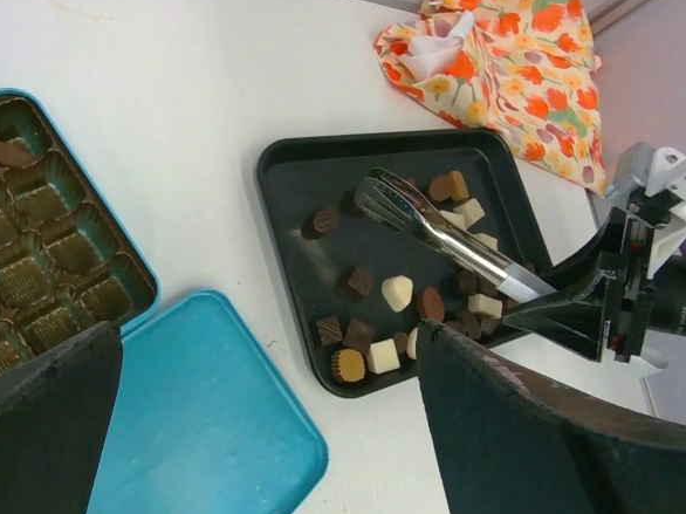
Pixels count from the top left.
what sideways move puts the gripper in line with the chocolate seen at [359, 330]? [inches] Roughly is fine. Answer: Right by 3 in
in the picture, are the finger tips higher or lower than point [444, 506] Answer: Higher
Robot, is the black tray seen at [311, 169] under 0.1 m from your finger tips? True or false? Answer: False
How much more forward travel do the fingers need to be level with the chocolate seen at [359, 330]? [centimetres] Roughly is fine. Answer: 16 cm
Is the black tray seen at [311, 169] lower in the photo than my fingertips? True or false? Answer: False
